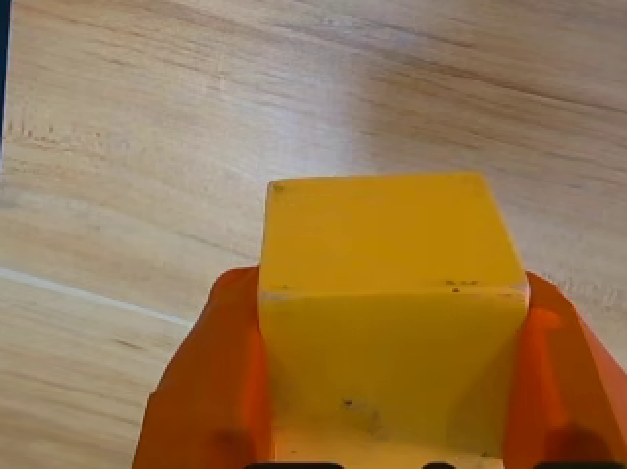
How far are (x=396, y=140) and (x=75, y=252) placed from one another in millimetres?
105

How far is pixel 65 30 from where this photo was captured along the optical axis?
0.705ft

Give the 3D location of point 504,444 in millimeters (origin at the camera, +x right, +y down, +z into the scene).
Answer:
(34, 37, 133)

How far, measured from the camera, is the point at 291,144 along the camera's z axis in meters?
0.215

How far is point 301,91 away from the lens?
0.209 m

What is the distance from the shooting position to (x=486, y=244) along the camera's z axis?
127 millimetres

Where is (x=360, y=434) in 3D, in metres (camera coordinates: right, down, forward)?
(0.008, 0.035, 0.134)

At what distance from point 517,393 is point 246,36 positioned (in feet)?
0.411

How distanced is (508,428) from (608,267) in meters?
0.099

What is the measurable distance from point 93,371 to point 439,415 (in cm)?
15.9

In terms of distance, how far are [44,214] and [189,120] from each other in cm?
5.7

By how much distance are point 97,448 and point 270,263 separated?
0.174 meters

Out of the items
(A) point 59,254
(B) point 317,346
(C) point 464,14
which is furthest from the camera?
(A) point 59,254

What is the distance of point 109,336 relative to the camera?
251 millimetres

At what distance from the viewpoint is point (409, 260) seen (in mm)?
125

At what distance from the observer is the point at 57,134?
227 millimetres

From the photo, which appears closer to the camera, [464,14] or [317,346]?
[317,346]

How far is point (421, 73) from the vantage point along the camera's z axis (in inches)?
7.95

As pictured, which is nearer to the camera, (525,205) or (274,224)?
(274,224)

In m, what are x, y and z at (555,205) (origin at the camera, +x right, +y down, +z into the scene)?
(0.066, -0.008, 0.209)

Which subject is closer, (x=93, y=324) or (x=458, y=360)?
(x=458, y=360)

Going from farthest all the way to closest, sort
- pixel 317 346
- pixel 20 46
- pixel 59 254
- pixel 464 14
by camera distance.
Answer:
1. pixel 59 254
2. pixel 20 46
3. pixel 464 14
4. pixel 317 346

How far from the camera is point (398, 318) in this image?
4.74 inches
